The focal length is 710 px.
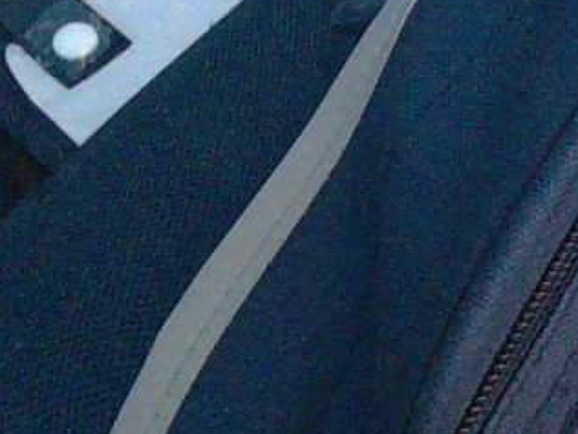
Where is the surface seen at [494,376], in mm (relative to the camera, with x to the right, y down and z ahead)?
(27, 21, 89)

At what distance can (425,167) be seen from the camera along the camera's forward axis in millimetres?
115

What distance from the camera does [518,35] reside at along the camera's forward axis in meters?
0.12

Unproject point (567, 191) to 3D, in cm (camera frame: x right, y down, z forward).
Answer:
(3.8, -0.4, 9.3)

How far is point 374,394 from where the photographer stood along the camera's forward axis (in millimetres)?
108

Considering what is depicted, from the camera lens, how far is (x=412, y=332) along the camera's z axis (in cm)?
10.1

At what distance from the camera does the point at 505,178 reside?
10.1 cm

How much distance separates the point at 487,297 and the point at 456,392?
0.042ft

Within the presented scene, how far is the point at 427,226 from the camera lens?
0.11 meters

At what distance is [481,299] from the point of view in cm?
9.0

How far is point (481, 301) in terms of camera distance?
0.09 metres

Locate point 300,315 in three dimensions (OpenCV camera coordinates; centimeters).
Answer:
(0.2, 1.7, 12.6)

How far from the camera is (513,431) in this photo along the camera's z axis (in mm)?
89
